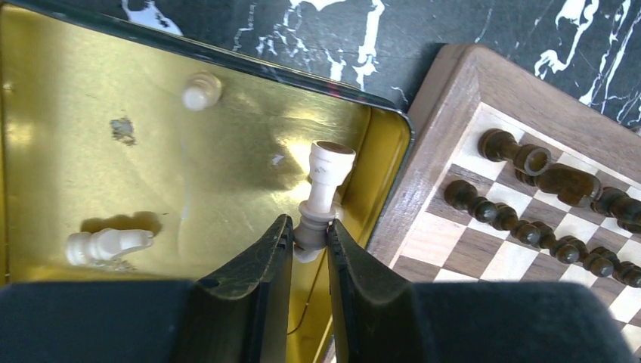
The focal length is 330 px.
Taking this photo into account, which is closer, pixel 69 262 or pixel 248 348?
pixel 248 348

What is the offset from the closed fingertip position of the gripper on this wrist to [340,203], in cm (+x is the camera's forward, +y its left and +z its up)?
(3.7, -1.7, 0.7)

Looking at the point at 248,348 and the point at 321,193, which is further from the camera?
the point at 321,193

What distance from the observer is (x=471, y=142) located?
16.7 cm

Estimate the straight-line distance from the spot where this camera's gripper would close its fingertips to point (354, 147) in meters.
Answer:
0.05

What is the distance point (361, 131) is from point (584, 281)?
0.19 m

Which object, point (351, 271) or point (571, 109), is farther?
point (571, 109)

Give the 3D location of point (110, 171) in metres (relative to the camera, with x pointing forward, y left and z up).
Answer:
(0.164, 0.103, 0.007)

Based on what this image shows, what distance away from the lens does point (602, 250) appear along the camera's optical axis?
0.21 m

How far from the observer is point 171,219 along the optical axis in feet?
0.59

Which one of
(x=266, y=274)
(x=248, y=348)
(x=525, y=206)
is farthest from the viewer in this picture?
(x=525, y=206)

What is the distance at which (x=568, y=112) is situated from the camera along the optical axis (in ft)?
0.56

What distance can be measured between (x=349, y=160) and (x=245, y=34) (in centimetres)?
8.2

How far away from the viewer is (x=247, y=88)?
0.521 feet

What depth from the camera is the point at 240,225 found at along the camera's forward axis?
0.613ft

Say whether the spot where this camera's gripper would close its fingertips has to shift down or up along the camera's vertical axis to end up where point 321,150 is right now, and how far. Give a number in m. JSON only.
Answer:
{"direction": "up", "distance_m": 0.031}

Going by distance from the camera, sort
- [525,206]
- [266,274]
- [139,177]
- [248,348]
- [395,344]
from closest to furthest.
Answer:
1. [395,344]
2. [248,348]
3. [266,274]
4. [139,177]
5. [525,206]

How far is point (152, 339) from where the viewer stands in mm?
30

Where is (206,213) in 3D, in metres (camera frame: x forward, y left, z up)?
(0.181, 0.060, -0.016)

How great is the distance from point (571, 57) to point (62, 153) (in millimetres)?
278

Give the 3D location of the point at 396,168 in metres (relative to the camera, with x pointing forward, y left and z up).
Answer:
(0.141, -0.035, 0.007)

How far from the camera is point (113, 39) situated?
0.14 m

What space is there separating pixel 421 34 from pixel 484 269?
0.14 meters

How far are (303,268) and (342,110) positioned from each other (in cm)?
9.8

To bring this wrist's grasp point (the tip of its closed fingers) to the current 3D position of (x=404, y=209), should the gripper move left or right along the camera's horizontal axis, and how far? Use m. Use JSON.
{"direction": "right", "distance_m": 0.050}

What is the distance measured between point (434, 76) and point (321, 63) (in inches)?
2.31

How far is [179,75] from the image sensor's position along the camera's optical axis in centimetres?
15.2
